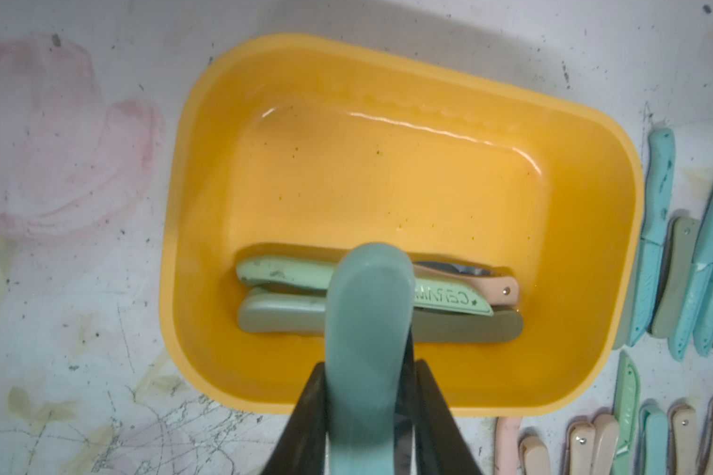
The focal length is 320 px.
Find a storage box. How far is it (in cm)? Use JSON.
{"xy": [365, 160], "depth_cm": 20.8}
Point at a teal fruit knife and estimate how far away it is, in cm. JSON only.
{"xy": [368, 312], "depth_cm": 8.5}
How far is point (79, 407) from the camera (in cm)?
19.3
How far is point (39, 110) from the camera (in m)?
0.174
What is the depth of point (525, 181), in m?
0.235
